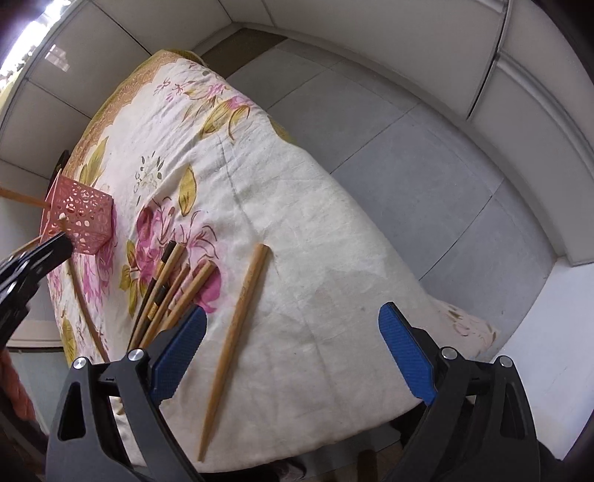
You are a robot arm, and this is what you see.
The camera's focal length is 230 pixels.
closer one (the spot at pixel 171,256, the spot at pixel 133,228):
The spot at pixel 171,256
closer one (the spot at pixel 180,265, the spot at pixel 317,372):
The spot at pixel 317,372
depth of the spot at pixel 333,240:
14.6 centimeters
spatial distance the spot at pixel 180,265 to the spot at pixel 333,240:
13.2 centimeters
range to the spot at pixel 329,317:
13.8 centimeters
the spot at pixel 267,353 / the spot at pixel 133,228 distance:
19.9 centimeters
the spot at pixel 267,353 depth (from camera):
14.6 centimeters
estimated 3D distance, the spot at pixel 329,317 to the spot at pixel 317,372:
3.9 centimeters
